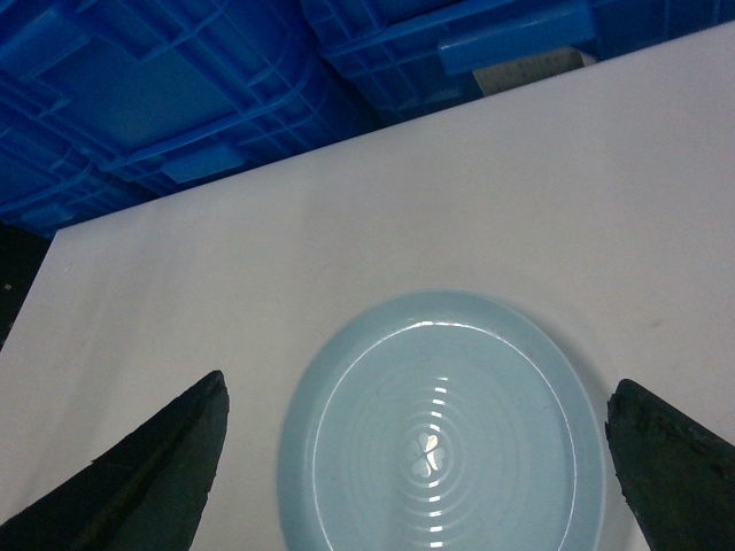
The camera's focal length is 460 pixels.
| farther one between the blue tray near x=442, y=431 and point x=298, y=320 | Point x=298, y=320. |
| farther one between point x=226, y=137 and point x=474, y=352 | Point x=226, y=137. |
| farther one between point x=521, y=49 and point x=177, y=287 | Point x=177, y=287. |
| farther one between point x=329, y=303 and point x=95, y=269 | Point x=95, y=269. |
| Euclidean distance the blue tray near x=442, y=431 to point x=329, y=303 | 12.9 cm. |
